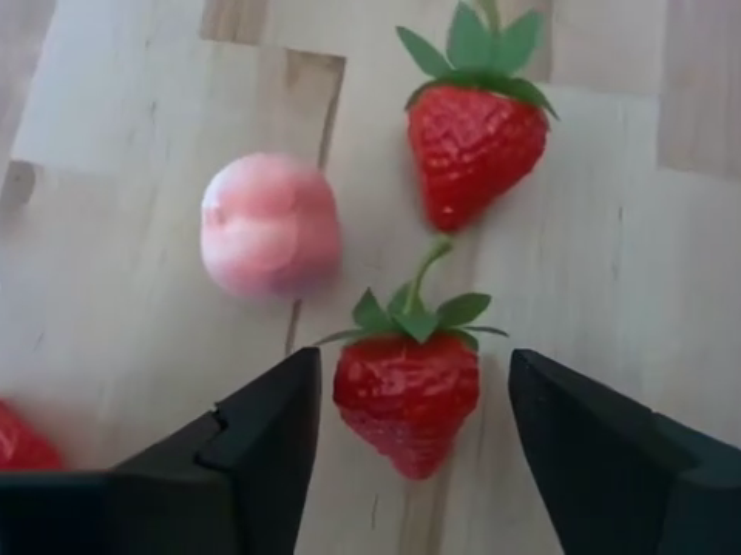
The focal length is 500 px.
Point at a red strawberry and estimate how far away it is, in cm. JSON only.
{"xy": [406, 384], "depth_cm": 10.1}
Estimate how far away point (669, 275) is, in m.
0.128
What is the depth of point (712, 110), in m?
0.134
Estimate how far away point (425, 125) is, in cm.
11.6
